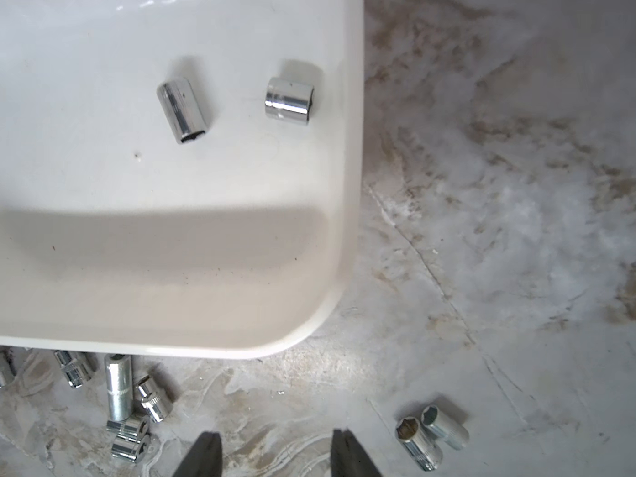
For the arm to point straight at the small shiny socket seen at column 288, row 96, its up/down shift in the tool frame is 92 mm up.
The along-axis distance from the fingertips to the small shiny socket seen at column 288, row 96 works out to 102 mm.
